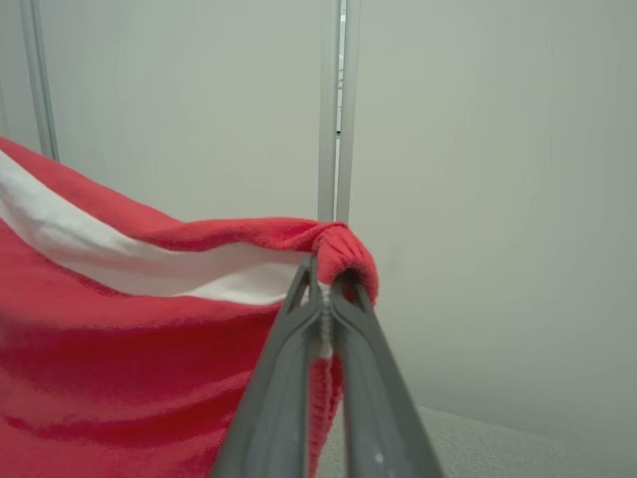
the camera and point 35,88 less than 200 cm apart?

Yes

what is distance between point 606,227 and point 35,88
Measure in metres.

About 1.541 m apart.

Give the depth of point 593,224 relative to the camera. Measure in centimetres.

Estimated at 60.4 cm.

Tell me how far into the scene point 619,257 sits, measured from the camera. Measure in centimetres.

Estimated at 60.0 cm.

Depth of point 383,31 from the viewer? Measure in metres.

Maybe 0.650 m.

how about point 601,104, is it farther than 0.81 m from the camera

No

